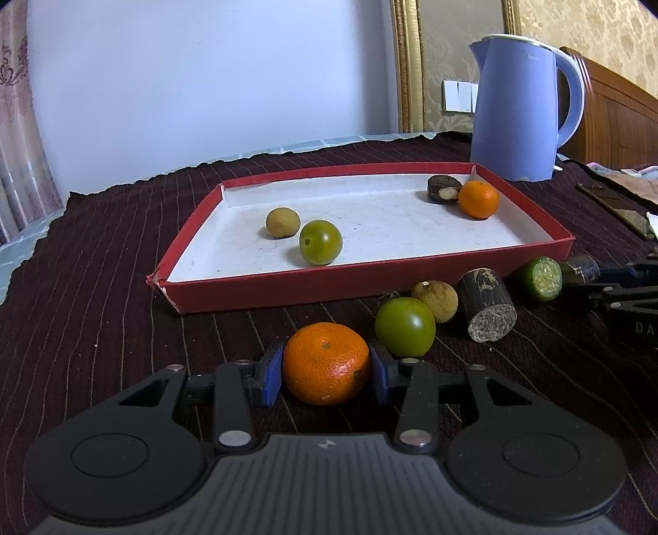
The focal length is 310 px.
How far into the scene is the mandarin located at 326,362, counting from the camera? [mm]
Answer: 125 mm.
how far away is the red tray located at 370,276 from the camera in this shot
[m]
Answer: 0.193 m.
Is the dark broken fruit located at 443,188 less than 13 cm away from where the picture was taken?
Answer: No.
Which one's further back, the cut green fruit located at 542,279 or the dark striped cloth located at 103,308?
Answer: The dark striped cloth.
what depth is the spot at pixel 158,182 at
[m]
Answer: 0.516 m.
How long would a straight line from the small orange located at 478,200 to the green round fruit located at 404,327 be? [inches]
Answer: 7.6 in.
